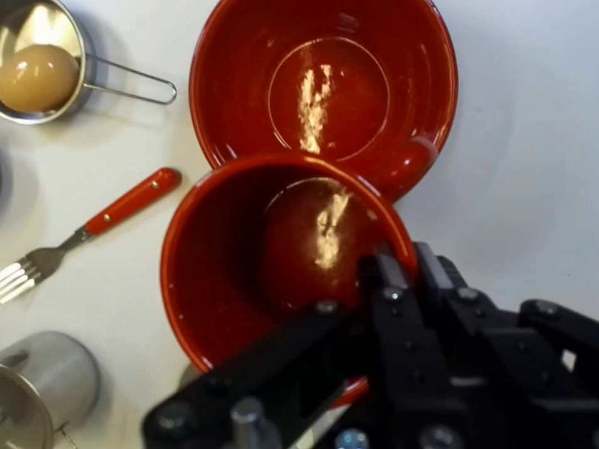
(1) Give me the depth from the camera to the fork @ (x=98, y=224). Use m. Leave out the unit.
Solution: 0.371
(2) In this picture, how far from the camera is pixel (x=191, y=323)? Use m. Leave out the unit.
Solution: 0.183
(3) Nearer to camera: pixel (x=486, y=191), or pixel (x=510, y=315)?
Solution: pixel (x=510, y=315)
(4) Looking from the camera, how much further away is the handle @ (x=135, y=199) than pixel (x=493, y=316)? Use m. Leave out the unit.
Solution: 0.240
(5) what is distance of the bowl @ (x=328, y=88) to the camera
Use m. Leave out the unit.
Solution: 0.319
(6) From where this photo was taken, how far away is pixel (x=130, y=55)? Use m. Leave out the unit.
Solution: 0.351
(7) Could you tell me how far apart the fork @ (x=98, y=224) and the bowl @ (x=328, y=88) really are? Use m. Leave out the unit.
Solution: 0.210
